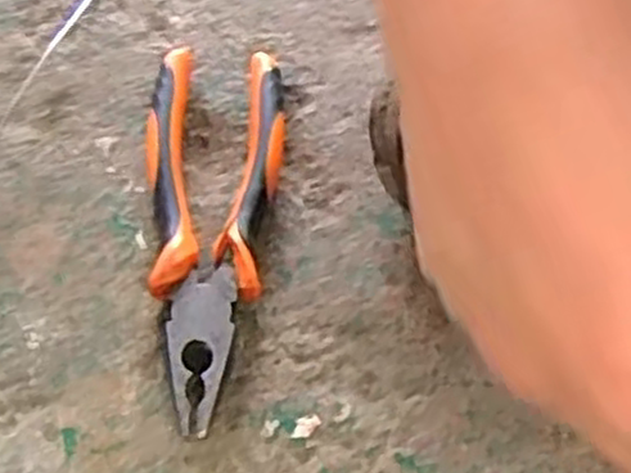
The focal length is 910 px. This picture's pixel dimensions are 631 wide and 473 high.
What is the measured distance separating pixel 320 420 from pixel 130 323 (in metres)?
0.098

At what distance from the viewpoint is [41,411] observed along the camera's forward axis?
1.302 feet

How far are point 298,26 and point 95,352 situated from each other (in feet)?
0.682

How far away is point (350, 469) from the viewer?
0.396 meters

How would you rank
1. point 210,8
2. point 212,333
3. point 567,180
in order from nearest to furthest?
point 567,180 < point 212,333 < point 210,8

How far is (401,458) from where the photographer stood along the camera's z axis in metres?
0.400

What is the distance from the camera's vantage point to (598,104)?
0.138 metres

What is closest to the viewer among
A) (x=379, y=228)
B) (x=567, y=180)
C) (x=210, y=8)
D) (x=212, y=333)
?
(x=567, y=180)

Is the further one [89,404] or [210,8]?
[210,8]

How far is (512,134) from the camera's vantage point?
0.481 feet

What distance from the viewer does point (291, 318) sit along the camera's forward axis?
1.387 ft

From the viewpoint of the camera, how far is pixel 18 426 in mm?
394

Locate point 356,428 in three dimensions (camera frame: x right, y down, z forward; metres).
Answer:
(0.018, 0.085, 0.404)

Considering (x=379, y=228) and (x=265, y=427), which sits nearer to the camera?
(x=265, y=427)

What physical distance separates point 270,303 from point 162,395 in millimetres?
65

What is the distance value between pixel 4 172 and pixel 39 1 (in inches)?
4.22

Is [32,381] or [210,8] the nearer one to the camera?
[32,381]

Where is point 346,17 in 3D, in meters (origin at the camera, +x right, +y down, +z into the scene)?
(0.017, -0.120, 0.497)

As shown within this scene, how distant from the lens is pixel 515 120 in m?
0.146

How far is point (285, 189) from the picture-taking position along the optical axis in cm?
45.1

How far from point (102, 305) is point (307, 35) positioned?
0.184 meters

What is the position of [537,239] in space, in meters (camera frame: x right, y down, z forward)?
(0.036, 0.001, 0.148)
